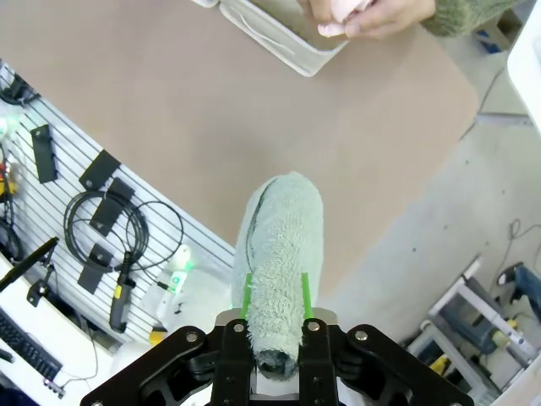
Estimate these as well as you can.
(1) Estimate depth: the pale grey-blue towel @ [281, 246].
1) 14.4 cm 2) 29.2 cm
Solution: 1
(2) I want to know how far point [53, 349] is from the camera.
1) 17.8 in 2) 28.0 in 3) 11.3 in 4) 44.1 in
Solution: 2
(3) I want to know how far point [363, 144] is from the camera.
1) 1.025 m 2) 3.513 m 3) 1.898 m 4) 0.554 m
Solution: 4
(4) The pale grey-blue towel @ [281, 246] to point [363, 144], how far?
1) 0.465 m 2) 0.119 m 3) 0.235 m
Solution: 1
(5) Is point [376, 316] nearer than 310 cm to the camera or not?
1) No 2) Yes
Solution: 2
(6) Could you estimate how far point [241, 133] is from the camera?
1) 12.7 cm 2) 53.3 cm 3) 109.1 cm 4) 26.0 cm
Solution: 2
